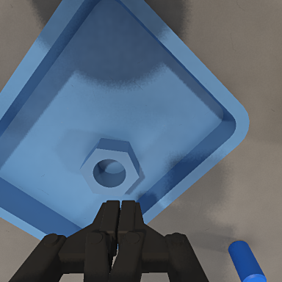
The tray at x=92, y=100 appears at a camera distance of 139 mm.
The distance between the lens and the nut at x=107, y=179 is 151 mm.
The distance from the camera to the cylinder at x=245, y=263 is 167 mm.
